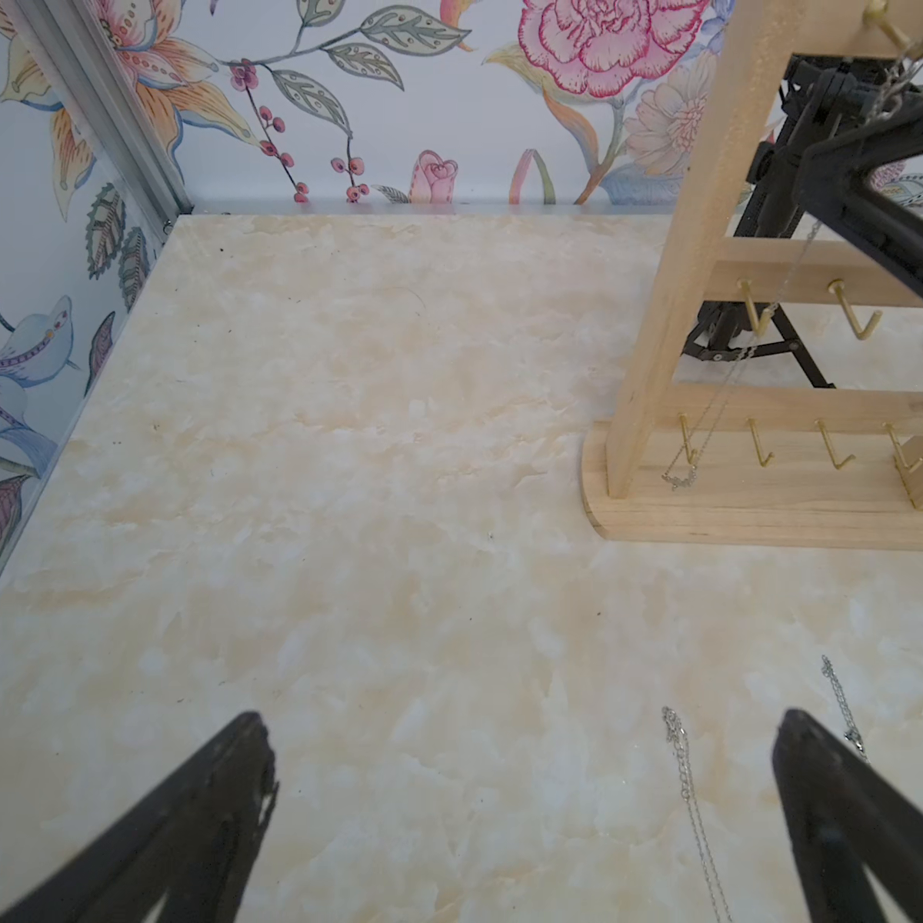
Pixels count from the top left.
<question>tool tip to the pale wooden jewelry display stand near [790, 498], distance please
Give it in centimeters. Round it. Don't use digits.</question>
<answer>Thirty-one centimetres</answer>
